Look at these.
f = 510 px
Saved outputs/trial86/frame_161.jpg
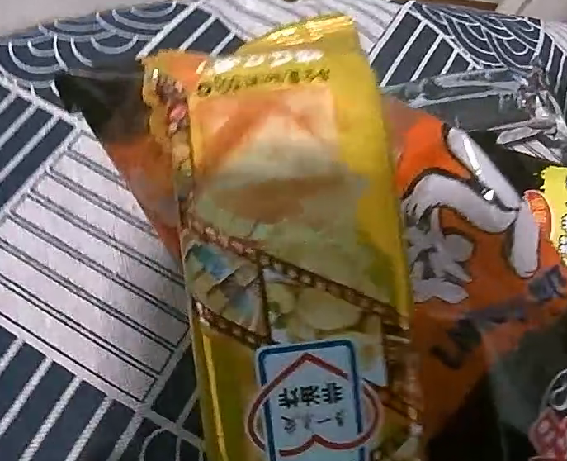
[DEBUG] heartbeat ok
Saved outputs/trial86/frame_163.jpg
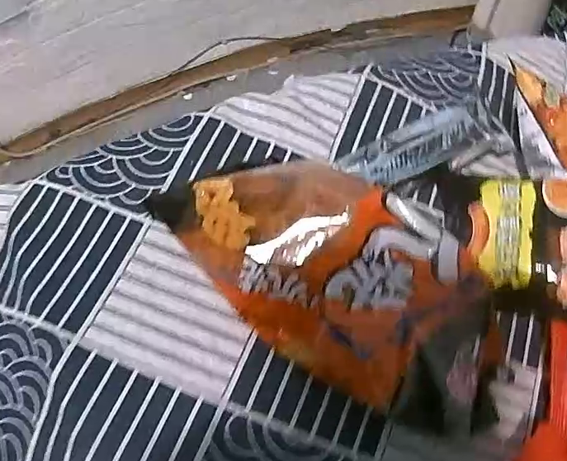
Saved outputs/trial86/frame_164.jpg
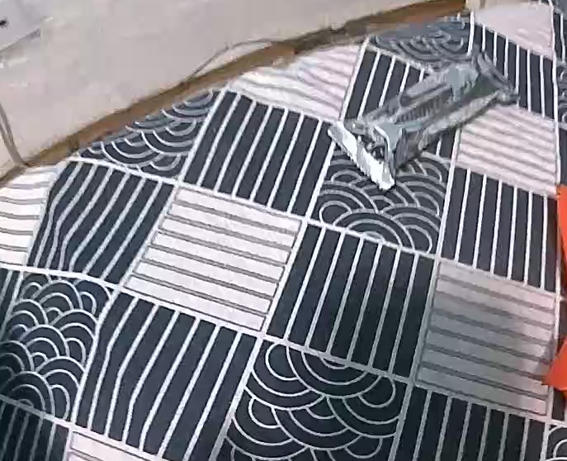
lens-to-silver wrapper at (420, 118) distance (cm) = 28.8
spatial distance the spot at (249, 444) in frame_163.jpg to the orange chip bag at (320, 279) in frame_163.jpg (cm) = 7.8
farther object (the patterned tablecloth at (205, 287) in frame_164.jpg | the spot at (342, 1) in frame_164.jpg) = spot at (342, 1) in frame_164.jpg
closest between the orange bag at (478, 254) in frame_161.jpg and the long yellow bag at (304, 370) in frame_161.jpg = long yellow bag
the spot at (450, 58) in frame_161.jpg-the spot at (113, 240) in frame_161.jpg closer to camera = spot at (113, 240) in frame_161.jpg
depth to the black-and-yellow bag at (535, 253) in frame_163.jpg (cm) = 22.2
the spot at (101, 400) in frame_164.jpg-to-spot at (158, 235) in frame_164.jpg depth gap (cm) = 5.3
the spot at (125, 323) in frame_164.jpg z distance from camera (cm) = 23.0
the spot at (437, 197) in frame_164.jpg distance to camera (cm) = 29.1
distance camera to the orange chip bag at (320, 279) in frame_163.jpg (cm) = 20.2
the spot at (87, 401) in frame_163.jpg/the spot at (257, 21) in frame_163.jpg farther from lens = spot at (257, 21) in frame_163.jpg
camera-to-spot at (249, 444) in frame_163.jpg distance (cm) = 20.5
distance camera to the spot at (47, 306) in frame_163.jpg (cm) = 22.4
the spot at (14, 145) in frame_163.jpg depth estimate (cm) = 77.8
